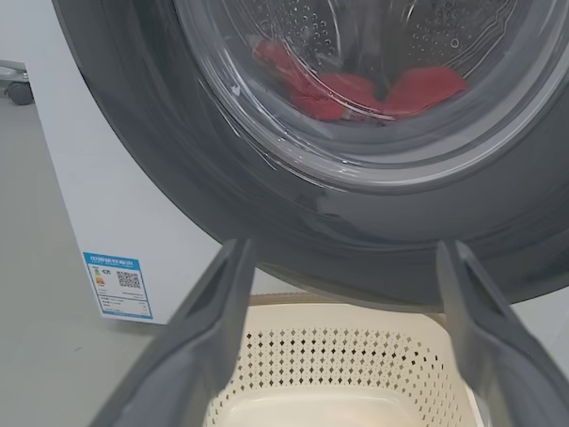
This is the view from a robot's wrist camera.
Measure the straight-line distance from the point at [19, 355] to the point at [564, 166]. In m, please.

That's roughly 0.647 m.

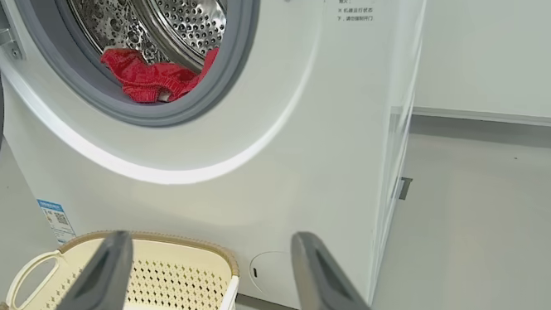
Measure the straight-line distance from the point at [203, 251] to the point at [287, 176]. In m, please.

That's roughly 0.164 m.

